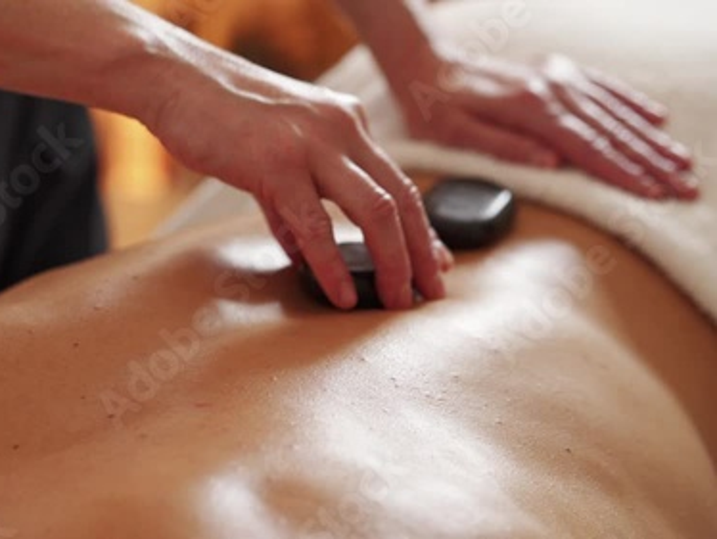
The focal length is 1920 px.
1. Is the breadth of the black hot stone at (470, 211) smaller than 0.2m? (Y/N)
Y
